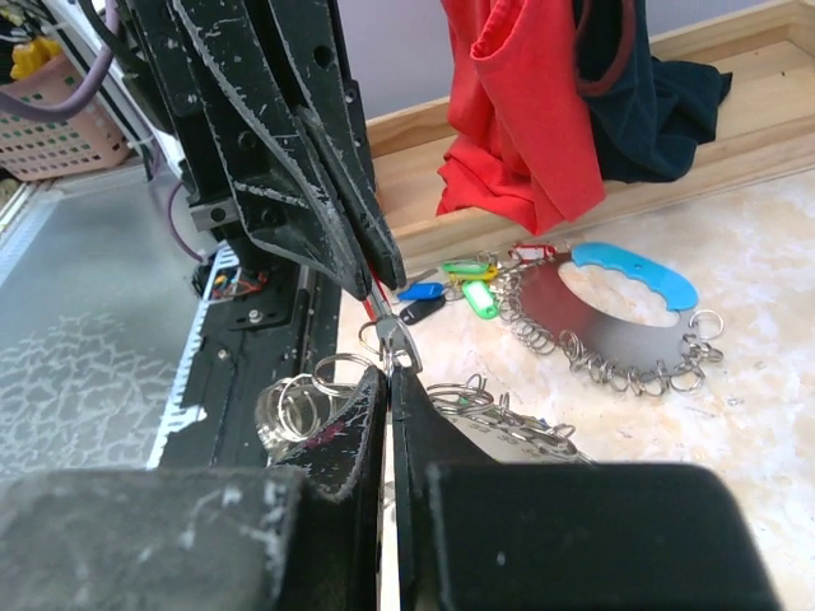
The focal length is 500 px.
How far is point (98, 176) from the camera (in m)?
0.83
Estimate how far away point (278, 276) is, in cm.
55.2
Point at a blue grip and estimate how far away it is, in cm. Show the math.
Pixel: (664, 280)
Edges: (578, 245), (697, 303)
Span in the image = sqrt((697 - 578)^2 + (303 - 245)^2) = 132 px
Real span ≈ 11.5 cm
Distance = focal length * real span / span in the image = 500 * 11.5 / 132 = 43.6 cm
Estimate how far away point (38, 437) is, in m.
0.49
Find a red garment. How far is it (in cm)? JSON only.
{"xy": [497, 164], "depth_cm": 49.7}
